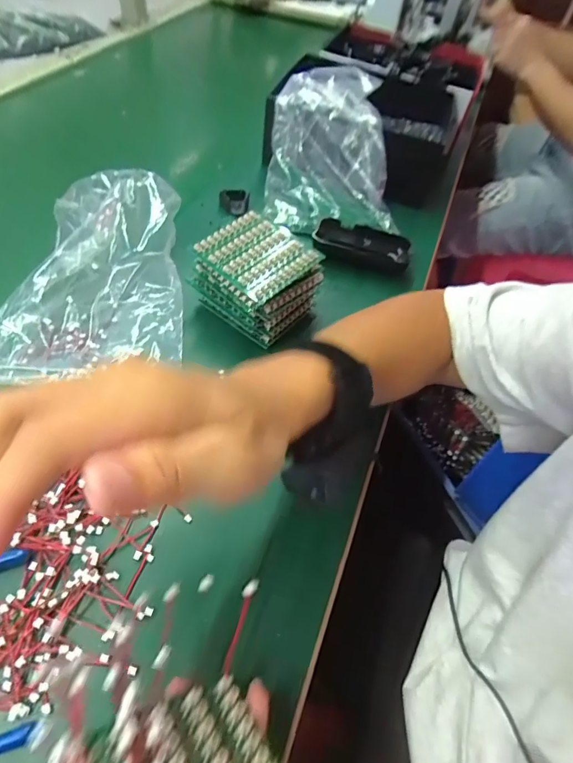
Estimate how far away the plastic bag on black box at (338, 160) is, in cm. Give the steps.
Edges: (312, 69), (312, 234)
Actual span: about 20.3 cm
Span in the image = 234 - 69 = 165 px
Focal length: about 430 px
Distance = focal length * actual span / span in the image = 430 * 20.3 / 165 = 52.9 cm
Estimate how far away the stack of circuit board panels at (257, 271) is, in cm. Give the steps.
Edges: (202, 239), (306, 316)
Actual span: about 11.9 cm
Span in the image = sqrt((306 - 202)^2 + (316 - 239)^2) = 129 px
Distance = focal length * actual span / span in the image = 430 * 11.9 / 129 = 39.7 cm
